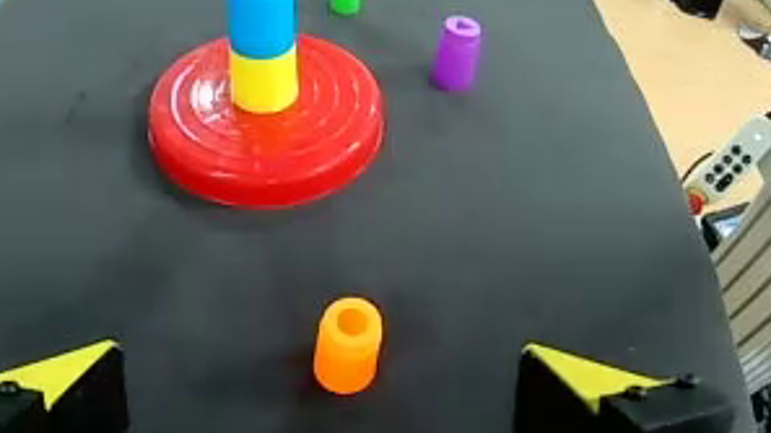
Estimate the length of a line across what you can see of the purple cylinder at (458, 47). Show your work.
Actual span ≈ 6.2 cm
Edges: (450, 89), (466, 15)
Span in pixels = √((466 - 450)² + (89 - 15)²) = 76 px
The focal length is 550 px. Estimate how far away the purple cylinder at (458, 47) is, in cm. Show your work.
Depth = focal length · actual span / span in pixels = 550 · 6.2 / 76 = 44.9 cm
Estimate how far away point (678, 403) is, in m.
0.066
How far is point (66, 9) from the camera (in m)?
0.526
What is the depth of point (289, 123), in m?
0.372
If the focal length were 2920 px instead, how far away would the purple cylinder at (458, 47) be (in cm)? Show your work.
Depth = focal length · actual span / span in pixels = 2920 · 6.2 / 76 = 238.2 cm
